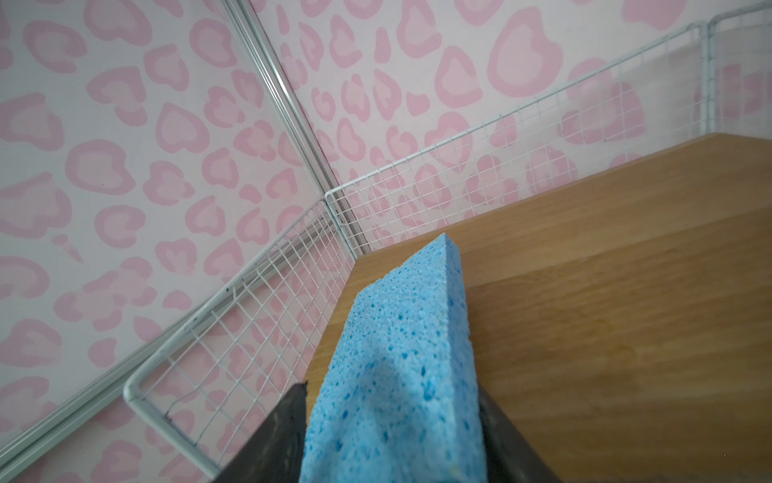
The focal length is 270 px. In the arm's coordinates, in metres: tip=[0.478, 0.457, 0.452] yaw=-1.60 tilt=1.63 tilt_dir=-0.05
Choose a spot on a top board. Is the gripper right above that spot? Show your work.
Top board: pixel (626, 272)
Where the gripper would land: (411, 447)
Gap right in the image ≈ 0.115 m
Gap up in the image ≈ 0.044 m
Image right, in the arm's axes = (cos(yaw), sin(yaw)) = (cos(-1.60), sin(-1.60)) = (-0.029, -1.000)
Image up, in the arm's axes = (-sin(yaw), cos(yaw)) = (1.000, -0.029)
Move = gap right × image right + gap up × image up = 0.115 × (-0.029, -1.000) + 0.044 × (1.000, -0.029) = (0.041, -0.116) m
Goal = tip + move = (0.478, 0.457) + (0.041, -0.116) = (0.519, 0.341) m
Distance to move = √(0.041² + (-0.116)²) = 0.123 m
Lined up (within 0.02 m)? 0.123 ≥ 0.02, so no
